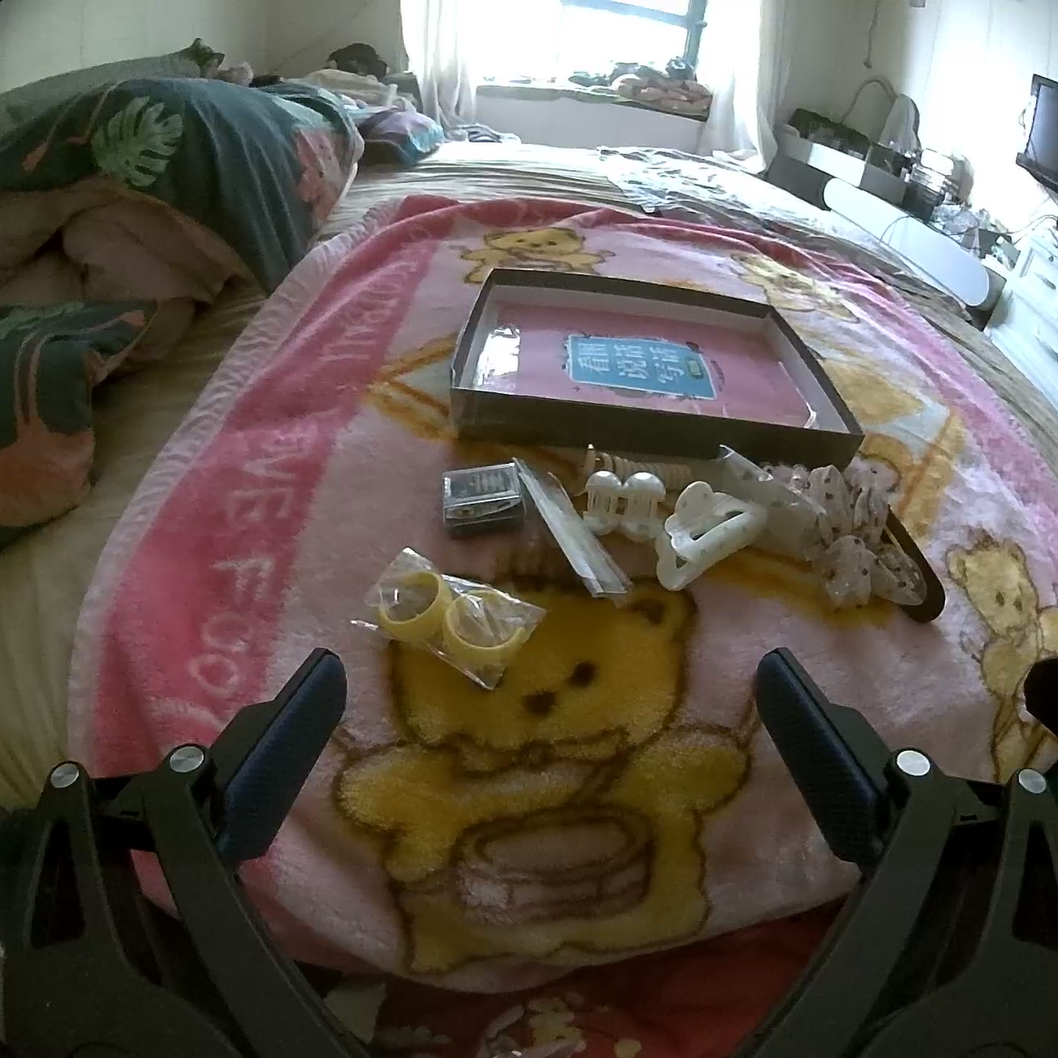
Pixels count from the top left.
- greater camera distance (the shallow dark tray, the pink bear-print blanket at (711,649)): shallow dark tray
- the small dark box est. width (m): 0.04
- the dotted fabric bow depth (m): 0.27
